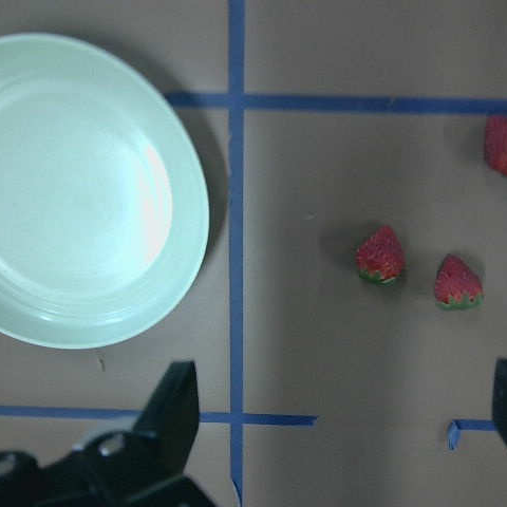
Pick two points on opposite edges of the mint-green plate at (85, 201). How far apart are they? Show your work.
Real size ~ 19.5 cm
Edge pixels: (85, 43), (85, 346)
Apparent size = 346 - 43 = 303 px
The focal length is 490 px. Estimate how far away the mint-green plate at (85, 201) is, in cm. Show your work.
Distance = focal length * real size / apparent size = 490 * 19.5 / 303 = 31.5 cm
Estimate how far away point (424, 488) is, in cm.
40.3
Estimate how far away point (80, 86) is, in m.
0.305
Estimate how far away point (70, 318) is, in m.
0.346
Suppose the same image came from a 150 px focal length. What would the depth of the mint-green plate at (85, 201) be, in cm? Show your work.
Distance = focal length * real size / apparent size = 150 * 19.5 / 303 = 9.7 cm
